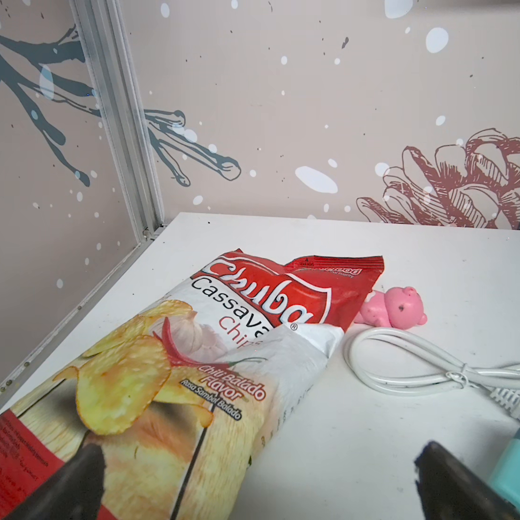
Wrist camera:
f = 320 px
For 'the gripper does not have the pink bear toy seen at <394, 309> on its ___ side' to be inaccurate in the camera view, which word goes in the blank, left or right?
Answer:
right
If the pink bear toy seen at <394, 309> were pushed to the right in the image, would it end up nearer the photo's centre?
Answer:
no
